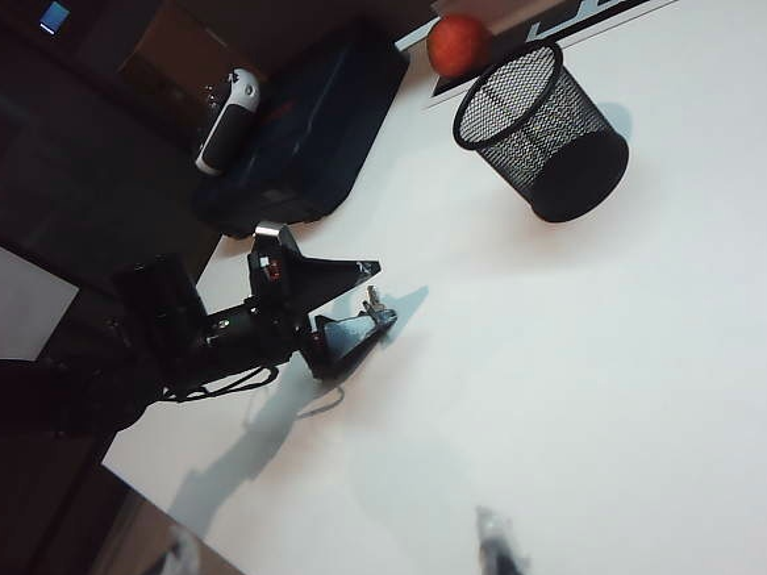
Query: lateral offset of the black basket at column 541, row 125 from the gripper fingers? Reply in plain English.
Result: The arm's lateral step to align the jaws with the black basket at column 541, row 125 is 99 millimeters right.
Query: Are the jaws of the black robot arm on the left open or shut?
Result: Open
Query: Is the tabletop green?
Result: No, it's white.
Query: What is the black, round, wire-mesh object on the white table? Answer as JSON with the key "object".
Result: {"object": "mesh pen holder"}
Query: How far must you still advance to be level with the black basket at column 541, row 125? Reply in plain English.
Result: Counting only the direction the gripper points, the black basket at column 541, row 125 is ahead of the jaw tips by 344 millimeters.
